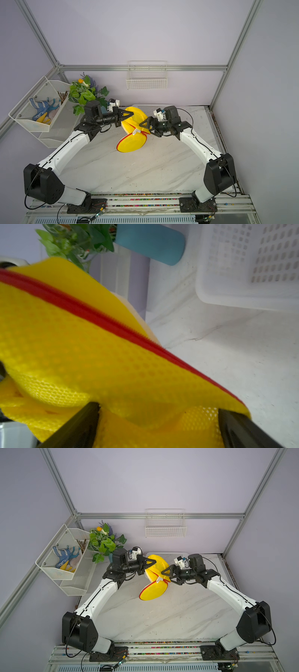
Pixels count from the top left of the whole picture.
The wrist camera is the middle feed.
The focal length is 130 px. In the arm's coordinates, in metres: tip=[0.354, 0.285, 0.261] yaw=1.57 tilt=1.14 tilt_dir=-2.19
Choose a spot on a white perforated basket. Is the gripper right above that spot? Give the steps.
White perforated basket: pixel (275, 260)
Spot straight below the gripper: (287, 374)
Error right in the picture ≈ -0.002 m
Error up in the picture ≈ 0.183 m
Picture right, in the arm's axes = (cos(yaw), sin(yaw)) = (cos(1.57), sin(1.57)) = (0.001, 1.000)
Picture up, in the arm's axes = (-sin(yaw), cos(yaw)) = (-1.000, 0.001)
Move = error right · picture right + error up · picture up = -0.002 · (0.001, 1.000) + 0.183 · (-1.000, 0.001) = (-0.183, -0.002) m
New position = tip + move = (0.354, 0.285) + (-0.183, -0.002) = (0.171, 0.283) m
Length of the move = √((-0.183)² + (-0.002)²) = 0.183 m
Lined up (within 0.02 m)? 0.183 ≥ 0.02, so no
